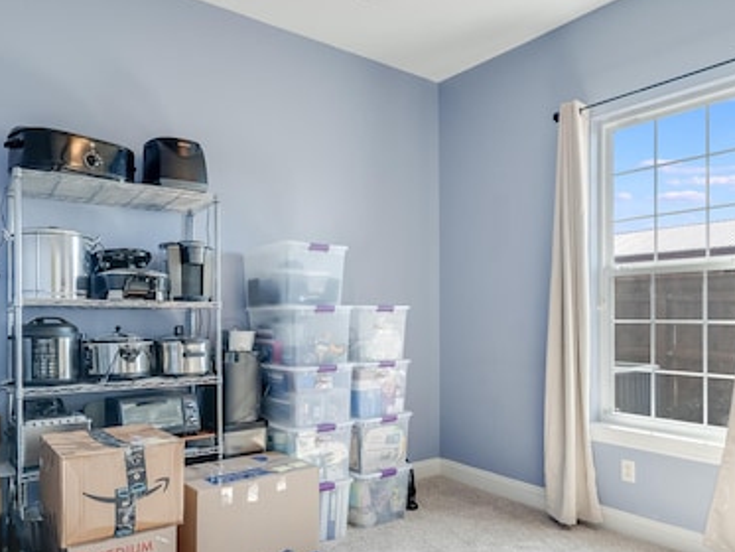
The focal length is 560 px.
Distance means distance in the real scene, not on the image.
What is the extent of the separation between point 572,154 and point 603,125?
0.95 ft

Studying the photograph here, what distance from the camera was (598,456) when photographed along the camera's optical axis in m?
3.15

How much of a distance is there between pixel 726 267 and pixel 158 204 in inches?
115

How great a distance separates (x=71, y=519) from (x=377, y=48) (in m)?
3.29

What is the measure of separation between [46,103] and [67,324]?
3.74ft

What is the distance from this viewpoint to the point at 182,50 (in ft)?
10.6

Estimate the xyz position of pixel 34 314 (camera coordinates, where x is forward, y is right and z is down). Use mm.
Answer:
(2674, -1601, 193)

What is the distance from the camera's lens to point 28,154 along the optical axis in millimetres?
2339

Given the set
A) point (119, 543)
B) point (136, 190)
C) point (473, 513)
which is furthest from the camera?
point (473, 513)

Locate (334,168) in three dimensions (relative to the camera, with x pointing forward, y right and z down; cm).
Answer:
(383, -23, -71)

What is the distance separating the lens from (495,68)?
3959mm

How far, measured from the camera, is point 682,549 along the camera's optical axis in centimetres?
274

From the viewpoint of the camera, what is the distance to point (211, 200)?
2.87m

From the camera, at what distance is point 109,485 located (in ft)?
6.24

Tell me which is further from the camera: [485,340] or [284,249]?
[485,340]

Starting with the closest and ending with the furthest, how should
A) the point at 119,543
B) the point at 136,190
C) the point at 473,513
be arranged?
1. the point at 119,543
2. the point at 136,190
3. the point at 473,513

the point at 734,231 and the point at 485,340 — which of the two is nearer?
the point at 734,231

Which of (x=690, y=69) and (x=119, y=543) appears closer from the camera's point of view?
(x=119, y=543)

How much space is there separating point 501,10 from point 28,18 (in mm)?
2499

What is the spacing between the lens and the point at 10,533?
2.34m

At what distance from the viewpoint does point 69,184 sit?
2559 millimetres

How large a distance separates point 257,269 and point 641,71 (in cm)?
239

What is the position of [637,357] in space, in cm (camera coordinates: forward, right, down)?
(319, 155, 48)
